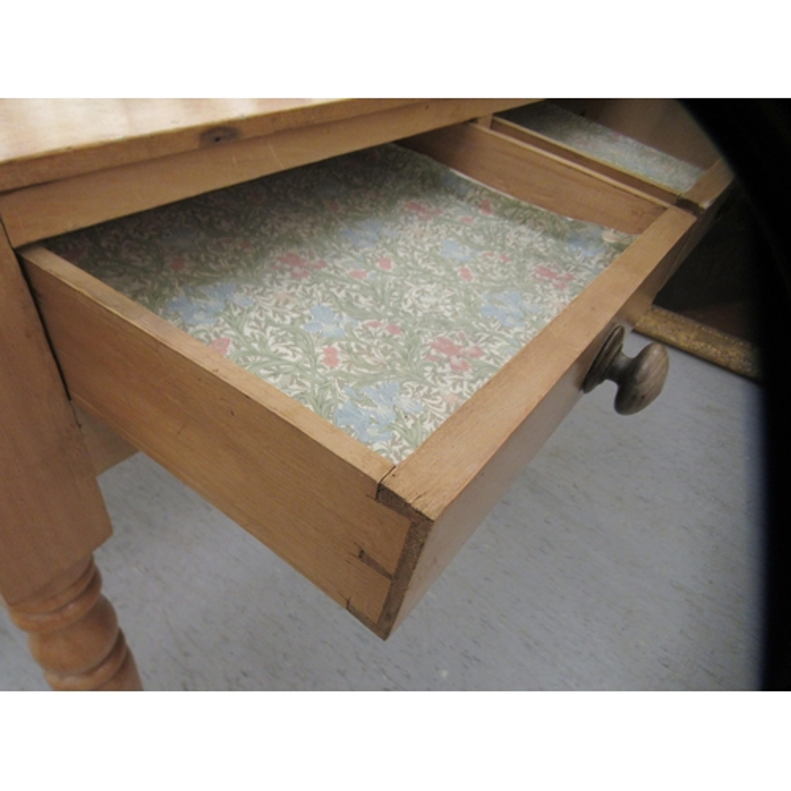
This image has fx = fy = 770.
Please give distance of the turned table leg at (x=76, y=633) from the open drawer at (x=356, y=342). Answer in a sentence.

distance from the turned table leg at (x=76, y=633) to the open drawer at (x=356, y=342) is roughly 31.9 centimetres

I'm trying to tell which is farther from the camera, the drawer side panel at (x=223, y=435) or the point at (x=130, y=601). Answer in a sentence.

Between the point at (x=130, y=601) and the drawer side panel at (x=223, y=435), the one that lies farther from the camera is the point at (x=130, y=601).

Is the point at (x=220, y=378) nearer to the point the photo was taken from than the turned table leg at (x=76, y=633)? Answer yes or no.

yes

What's the range from the camera to the open drawer at (x=356, y=342)? Answer in a sentence.

The picture puts the open drawer at (x=356, y=342) at a depth of 54.0 centimetres.

Quick one: the point at (x=416, y=646) nearer the lens than the point at (x=75, y=622)? Answer yes or no.

no

What is the distance between the point at (x=130, y=601) and the drawer side panel at (x=223, y=435), measured point to point? Answer in a sentence.

Measured point to point, the point at (x=130, y=601) and the drawer side panel at (x=223, y=435) are 46.7 centimetres apart.

